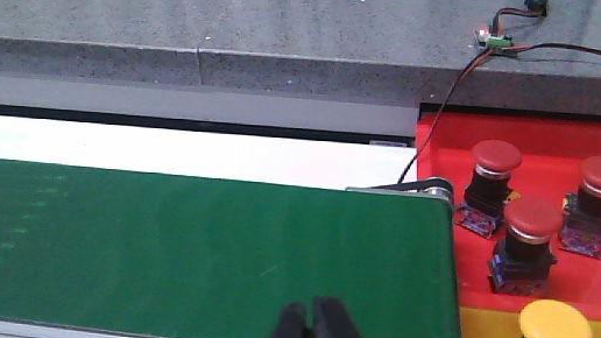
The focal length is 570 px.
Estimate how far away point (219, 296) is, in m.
0.34
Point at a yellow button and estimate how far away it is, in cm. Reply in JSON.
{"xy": [551, 324], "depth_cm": 31.6}
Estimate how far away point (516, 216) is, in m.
0.39
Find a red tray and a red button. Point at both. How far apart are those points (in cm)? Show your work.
Red tray: pixel (554, 145), depth ~ 56.7 cm
Red button: pixel (494, 155), depth ~ 44.5 cm
Offset in the image plane ~ 10.0 cm
Depth offset = 56.7 - 44.5 = 12.2 cm
Total distance = sqrt(offset in the image plane**2 + depth offset**2) = sqrt(10.0**2 + 12.2**2) = 15.8 cm
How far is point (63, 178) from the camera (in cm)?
43.1
